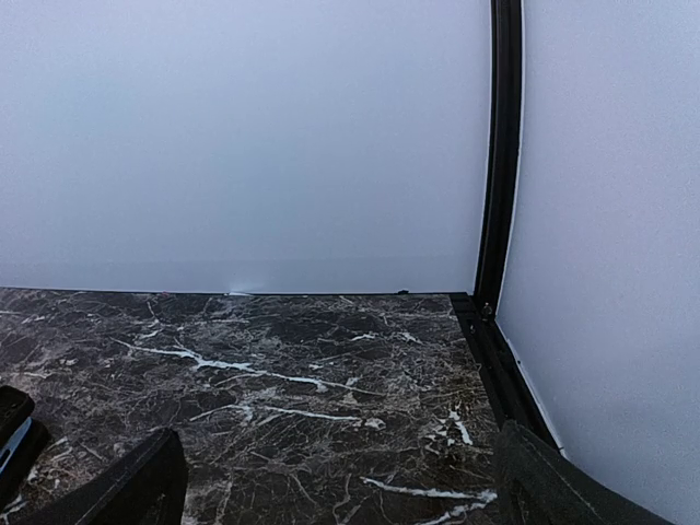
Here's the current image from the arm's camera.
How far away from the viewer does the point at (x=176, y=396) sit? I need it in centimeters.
31.7

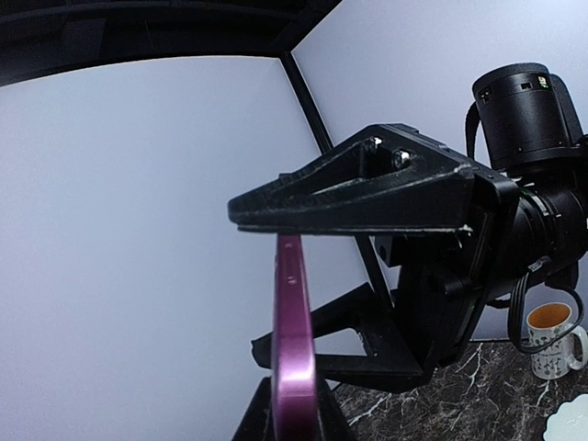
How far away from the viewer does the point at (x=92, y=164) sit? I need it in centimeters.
55.1

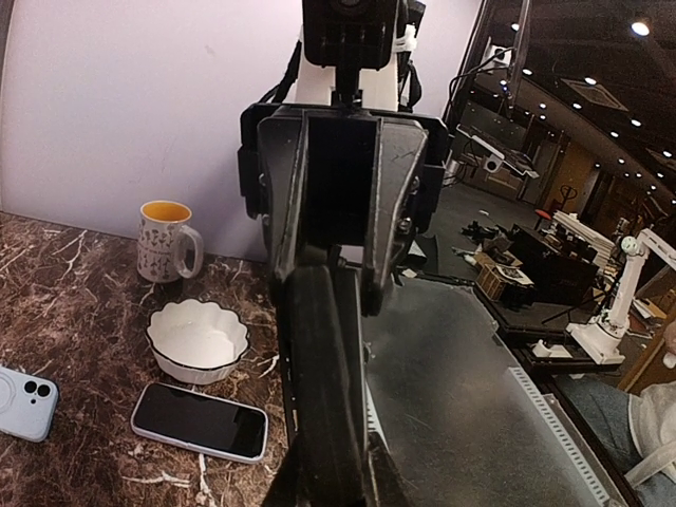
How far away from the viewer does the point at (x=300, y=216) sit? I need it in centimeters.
12.5

